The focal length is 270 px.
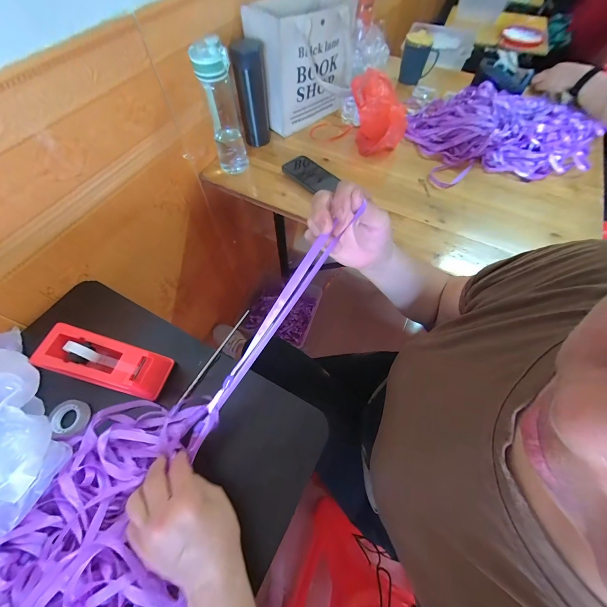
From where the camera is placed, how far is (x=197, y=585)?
245 mm

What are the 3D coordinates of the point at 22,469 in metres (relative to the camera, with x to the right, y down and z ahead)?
(-0.261, 0.154, 0.248)

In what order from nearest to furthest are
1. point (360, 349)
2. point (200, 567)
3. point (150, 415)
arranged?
point (200, 567)
point (150, 415)
point (360, 349)

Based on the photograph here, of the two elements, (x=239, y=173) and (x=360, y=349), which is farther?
(x=360, y=349)

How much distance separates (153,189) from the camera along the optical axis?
557 millimetres

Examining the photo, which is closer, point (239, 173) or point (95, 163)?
point (95, 163)

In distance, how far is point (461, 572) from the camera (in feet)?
0.63

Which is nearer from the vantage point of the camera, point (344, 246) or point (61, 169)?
point (344, 246)

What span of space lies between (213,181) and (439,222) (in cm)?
53.2

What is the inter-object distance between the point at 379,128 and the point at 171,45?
0.49 metres

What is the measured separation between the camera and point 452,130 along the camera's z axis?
0.67 metres

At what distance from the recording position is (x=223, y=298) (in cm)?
106.7

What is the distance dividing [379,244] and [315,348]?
0.75 m

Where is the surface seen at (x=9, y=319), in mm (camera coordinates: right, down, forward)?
(-470, 25, 426)

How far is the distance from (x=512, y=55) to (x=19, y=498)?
2.83 metres

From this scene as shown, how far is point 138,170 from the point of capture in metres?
0.51

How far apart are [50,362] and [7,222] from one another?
222 millimetres

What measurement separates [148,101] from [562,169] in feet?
3.08

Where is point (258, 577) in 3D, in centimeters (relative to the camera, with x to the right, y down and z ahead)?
(-5.1, 31.3, 30.5)

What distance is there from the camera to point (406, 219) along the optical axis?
1.908 feet

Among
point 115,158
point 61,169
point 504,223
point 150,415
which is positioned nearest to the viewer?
point 150,415

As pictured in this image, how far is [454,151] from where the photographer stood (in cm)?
67.2

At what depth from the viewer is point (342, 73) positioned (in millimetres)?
698
